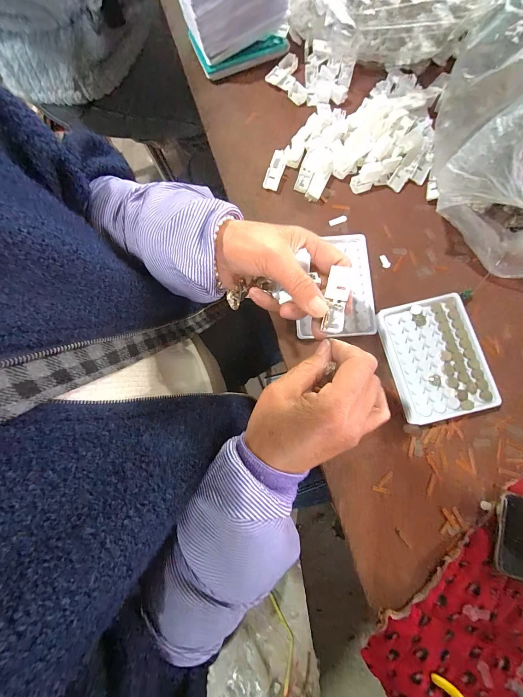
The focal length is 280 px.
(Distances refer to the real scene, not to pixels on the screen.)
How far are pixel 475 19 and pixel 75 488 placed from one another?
58.9cm

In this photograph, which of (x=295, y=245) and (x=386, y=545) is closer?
(x=295, y=245)

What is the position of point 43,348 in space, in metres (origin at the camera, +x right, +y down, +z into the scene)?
(-0.147, 0.000, 0.186)

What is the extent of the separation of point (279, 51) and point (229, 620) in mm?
695

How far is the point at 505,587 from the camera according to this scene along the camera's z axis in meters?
0.275

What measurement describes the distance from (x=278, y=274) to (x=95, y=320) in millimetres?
150

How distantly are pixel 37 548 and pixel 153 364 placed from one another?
163 mm

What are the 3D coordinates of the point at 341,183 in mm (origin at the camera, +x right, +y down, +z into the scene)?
(110, -226, 378)

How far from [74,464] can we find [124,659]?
0.148 metres

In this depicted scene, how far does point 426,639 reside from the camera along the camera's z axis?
0.890 feet

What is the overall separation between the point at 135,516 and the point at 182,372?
7.22 inches

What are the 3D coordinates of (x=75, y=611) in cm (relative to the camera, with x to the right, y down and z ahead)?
(-9.3, 13.2, 13.9)

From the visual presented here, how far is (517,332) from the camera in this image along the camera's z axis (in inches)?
13.13

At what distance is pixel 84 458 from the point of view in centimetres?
19.1

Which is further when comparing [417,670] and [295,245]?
[417,670]

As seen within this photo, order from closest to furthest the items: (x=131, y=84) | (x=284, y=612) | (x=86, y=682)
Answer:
1. (x=86, y=682)
2. (x=131, y=84)
3. (x=284, y=612)

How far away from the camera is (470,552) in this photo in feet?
0.937

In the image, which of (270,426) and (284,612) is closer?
(270,426)

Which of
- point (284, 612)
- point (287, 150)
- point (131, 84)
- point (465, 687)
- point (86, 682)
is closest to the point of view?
point (86, 682)

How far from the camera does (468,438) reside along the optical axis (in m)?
0.311

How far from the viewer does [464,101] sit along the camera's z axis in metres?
0.310

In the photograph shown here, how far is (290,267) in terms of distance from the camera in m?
0.225

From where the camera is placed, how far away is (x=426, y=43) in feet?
1.164
